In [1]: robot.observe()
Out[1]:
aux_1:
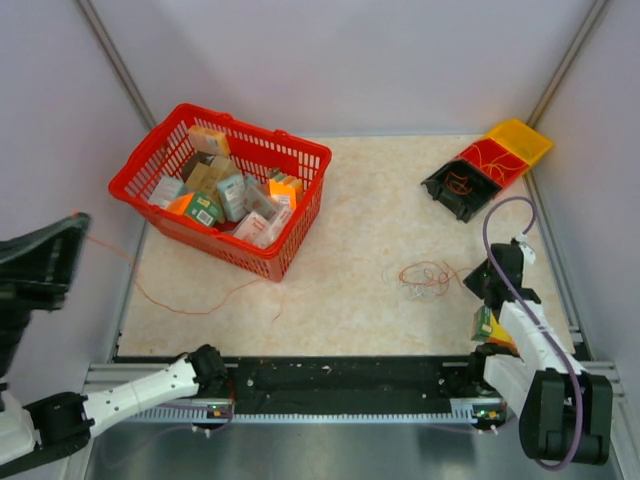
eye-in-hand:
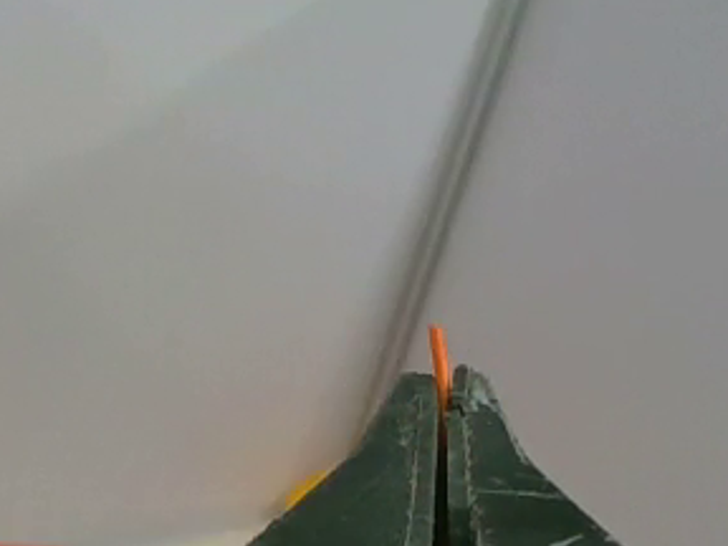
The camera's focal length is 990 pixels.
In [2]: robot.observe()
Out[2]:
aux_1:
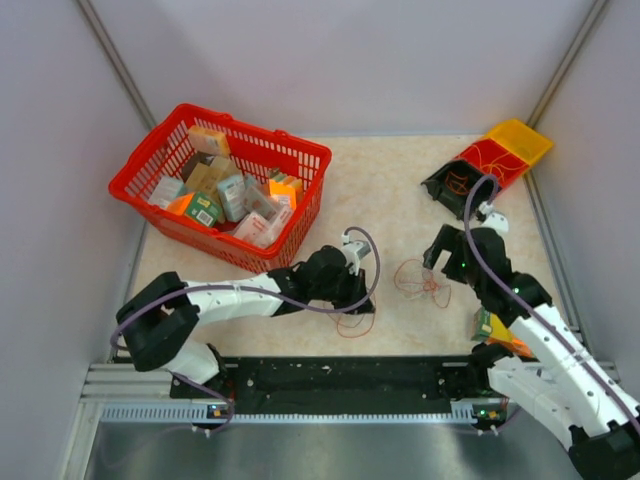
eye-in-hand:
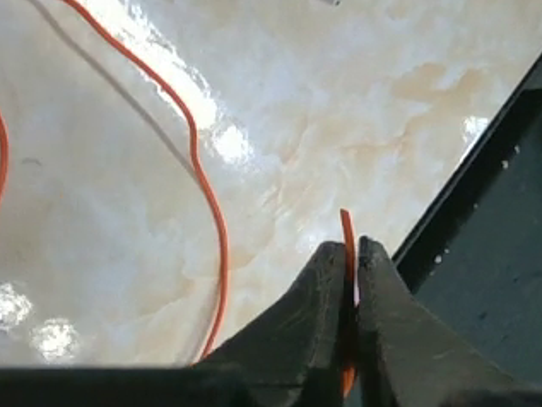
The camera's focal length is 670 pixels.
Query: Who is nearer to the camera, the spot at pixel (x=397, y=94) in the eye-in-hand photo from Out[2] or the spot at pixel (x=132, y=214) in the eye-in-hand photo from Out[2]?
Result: The spot at pixel (x=132, y=214) in the eye-in-hand photo from Out[2] is the nearer one.
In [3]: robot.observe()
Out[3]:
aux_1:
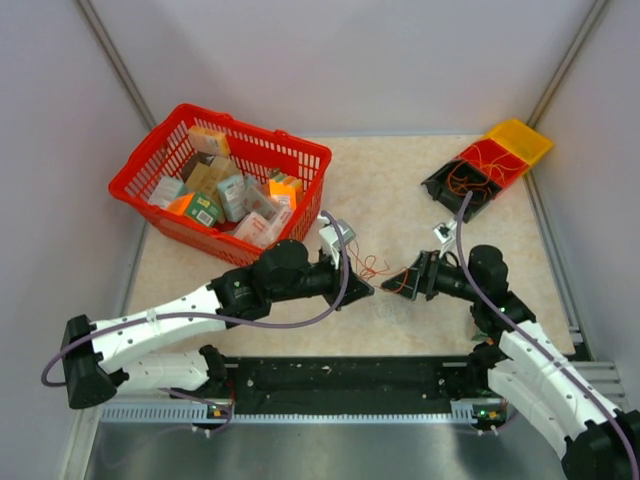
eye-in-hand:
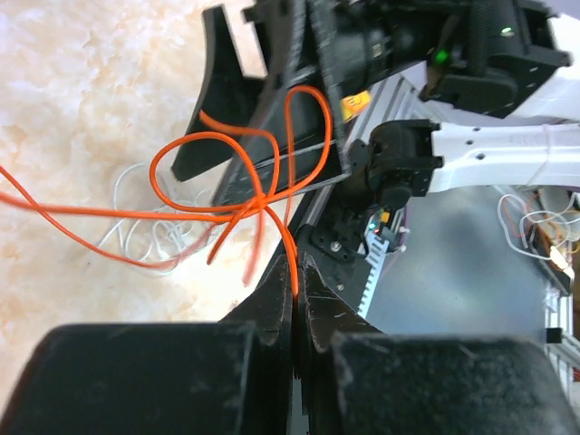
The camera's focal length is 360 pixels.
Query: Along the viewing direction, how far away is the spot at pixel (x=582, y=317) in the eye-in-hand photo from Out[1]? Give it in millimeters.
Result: 1152 millimetres.
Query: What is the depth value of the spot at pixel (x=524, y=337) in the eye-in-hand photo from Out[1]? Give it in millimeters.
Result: Roughly 1206 millimetres from the viewpoint.
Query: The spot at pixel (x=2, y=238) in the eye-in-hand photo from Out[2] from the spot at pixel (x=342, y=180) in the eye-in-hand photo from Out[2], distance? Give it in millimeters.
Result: Roughly 115 millimetres.
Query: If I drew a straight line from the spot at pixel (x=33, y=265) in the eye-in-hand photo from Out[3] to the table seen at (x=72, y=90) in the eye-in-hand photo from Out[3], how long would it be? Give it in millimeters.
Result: approx 184 millimetres
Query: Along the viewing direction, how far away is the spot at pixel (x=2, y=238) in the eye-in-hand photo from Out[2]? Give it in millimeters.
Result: 185 millimetres from the camera.
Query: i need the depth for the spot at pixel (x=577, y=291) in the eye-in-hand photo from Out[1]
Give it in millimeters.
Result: The camera is 1156 millimetres from the spot at pixel (x=577, y=291) in the eye-in-hand photo from Out[1].
